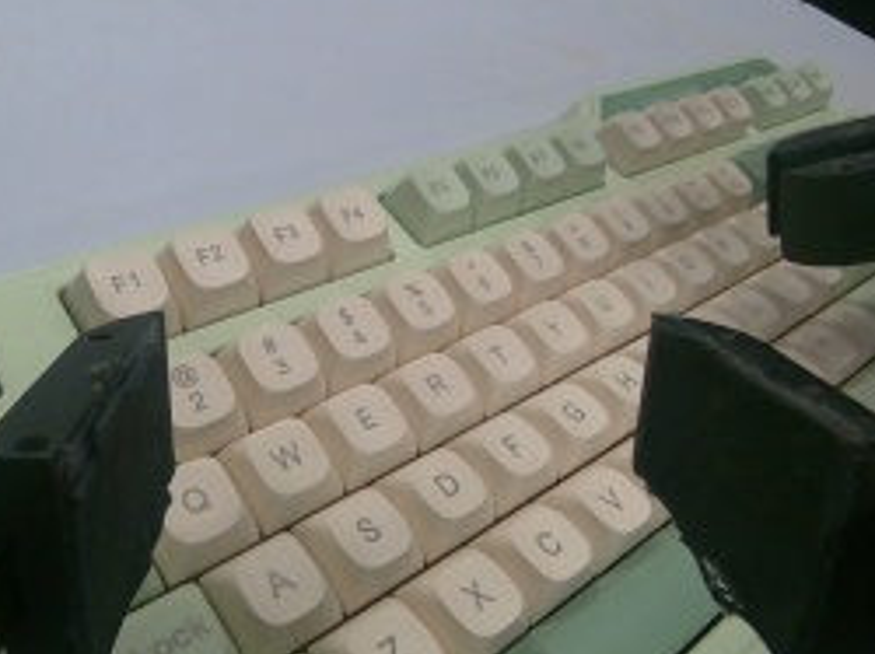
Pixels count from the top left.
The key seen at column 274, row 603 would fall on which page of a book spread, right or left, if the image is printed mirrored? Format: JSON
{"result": "right"}
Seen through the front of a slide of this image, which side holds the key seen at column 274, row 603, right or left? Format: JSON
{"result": "left"}
